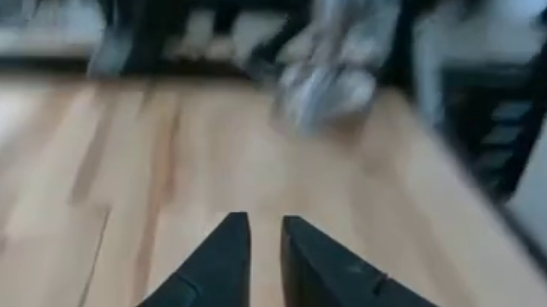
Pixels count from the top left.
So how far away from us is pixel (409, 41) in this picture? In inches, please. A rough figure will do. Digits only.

27

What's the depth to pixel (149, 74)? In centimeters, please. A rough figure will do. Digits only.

68

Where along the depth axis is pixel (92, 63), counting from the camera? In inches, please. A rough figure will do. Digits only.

26

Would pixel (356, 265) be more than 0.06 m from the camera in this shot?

Yes

